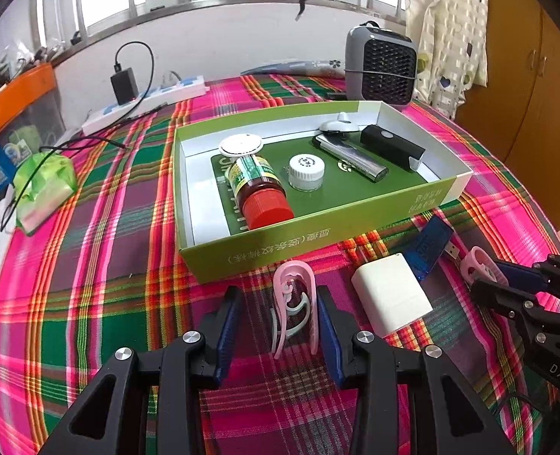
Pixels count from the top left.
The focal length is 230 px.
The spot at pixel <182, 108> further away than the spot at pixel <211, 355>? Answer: Yes
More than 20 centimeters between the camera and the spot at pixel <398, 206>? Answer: No
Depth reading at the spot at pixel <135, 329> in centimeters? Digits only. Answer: 11
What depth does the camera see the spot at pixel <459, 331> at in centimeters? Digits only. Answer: 10
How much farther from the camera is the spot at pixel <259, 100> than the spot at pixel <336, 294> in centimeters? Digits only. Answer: 17
